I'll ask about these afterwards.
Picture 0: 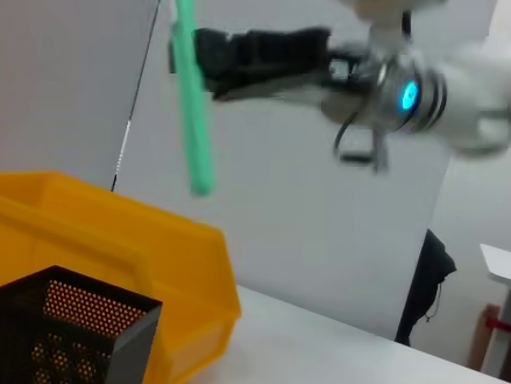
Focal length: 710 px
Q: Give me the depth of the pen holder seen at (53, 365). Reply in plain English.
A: The z-distance from the camera to the pen holder seen at (53, 365) is 344 millimetres.
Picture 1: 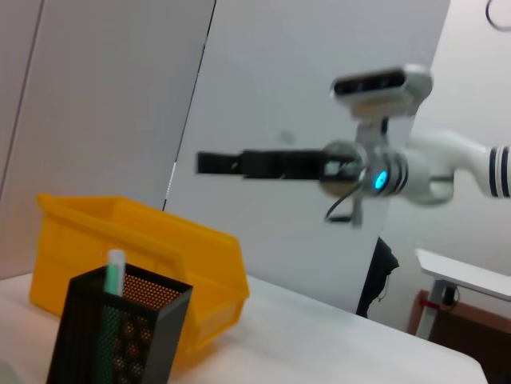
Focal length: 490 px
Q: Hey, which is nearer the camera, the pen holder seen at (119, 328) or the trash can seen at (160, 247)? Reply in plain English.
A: In the depth comparison of the pen holder seen at (119, 328) and the trash can seen at (160, 247), the closer one is the pen holder.
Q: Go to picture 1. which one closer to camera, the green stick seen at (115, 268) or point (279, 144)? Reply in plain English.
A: Weighing the green stick seen at (115, 268) against point (279, 144) for camera distance, the nearer is the green stick seen at (115, 268).
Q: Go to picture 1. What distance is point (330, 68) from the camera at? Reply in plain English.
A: The camera is separated from point (330, 68) by 853 millimetres.
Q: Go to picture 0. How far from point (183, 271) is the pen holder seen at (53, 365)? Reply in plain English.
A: Going straight from the pen holder seen at (53, 365) to point (183, 271) covers 250 millimetres.
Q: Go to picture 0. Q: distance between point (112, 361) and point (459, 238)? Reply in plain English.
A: The distance separating point (112, 361) and point (459, 238) is roughly 2422 millimetres.
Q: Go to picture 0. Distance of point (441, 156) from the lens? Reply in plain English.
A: Point (441, 156) is at a depth of 841 millimetres.
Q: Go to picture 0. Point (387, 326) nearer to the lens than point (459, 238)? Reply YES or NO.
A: YES.
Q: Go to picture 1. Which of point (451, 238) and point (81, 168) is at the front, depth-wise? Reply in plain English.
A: When point (451, 238) and point (81, 168) are compared by distance to the camera, the closer is point (81, 168).
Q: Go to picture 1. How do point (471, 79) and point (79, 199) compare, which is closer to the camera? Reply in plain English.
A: Out of point (471, 79) and point (79, 199), closest to the camera is point (79, 199).
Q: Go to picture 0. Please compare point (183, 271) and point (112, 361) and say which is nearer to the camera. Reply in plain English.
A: Between point (183, 271) and point (112, 361), the lens is nearest to point (112, 361).
